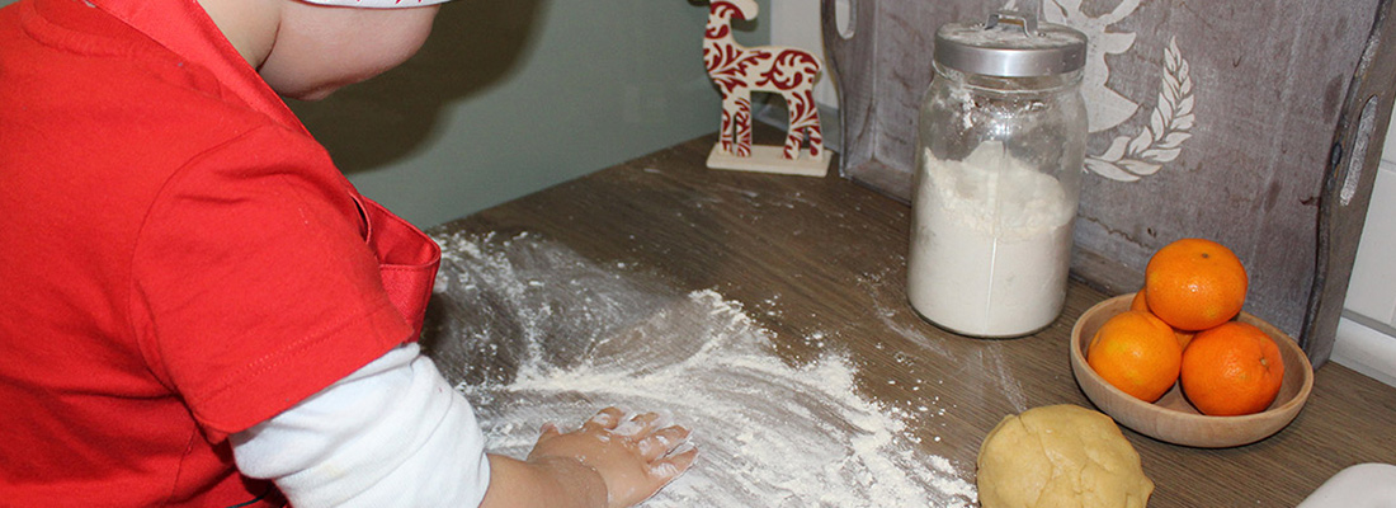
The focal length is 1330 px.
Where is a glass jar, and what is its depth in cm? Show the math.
Location: (996, 177)
Edges: (980, 335), (1017, 14)
Apparent size = sqrt((1017 - 980)^2 + (335 - 14)^2) = 323 px
Real size: about 22.0 cm
Distance from the camera = focal length * real size / apparent size = 1330 * 22.0 / 323 = 90.6 cm
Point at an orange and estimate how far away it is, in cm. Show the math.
Location: (1196, 283)
Edges: (1145, 281), (1245, 286)
Apparent size = sqrt((1245 - 1145)^2 + (286 - 281)^2) = 100 px
Real size: about 6.4 cm
Distance from the camera = focal length * real size / apparent size = 1330 * 6.4 / 100 = 85.1 cm
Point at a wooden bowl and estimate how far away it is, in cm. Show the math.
Location: (1177, 407)
Edges: (1071, 370), (1302, 407)
Apparent size = sqrt((1302 - 1071)^2 + (407 - 370)^2) = 234 px
Real size: about 14.5 cm
Distance from the camera = focal length * real size / apparent size = 1330 * 14.5 / 234 = 82.4 cm
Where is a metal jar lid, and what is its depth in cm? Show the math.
Location: (1010, 46)
Edges: (935, 45), (1085, 50)
Apparent size = sqrt((1085 - 935)^2 + (50 - 45)^2) = 150 px
Real size: about 9.5 cm
Distance from the camera = focal length * real size / apparent size = 1330 * 9.5 / 150 = 84.2 cm
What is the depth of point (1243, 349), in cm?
80.9
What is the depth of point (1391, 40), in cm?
80.4
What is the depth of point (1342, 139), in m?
0.84
